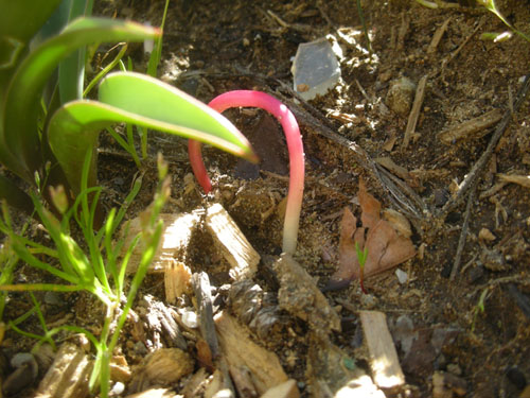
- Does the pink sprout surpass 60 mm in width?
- No
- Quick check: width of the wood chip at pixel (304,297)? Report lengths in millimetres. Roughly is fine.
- 12 mm, roughly.
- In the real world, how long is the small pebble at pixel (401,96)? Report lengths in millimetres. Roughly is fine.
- Maybe 14 mm.
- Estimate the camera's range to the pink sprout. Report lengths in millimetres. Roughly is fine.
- 263 mm, roughly.
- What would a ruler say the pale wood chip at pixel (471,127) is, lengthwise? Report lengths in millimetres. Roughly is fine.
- Around 24 mm long.
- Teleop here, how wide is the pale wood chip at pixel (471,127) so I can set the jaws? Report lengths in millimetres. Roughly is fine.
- I'd put it at 7 mm.
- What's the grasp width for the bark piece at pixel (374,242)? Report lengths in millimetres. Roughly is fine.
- Maybe 26 mm.
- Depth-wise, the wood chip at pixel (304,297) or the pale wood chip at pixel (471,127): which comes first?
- The wood chip is the nearer one.
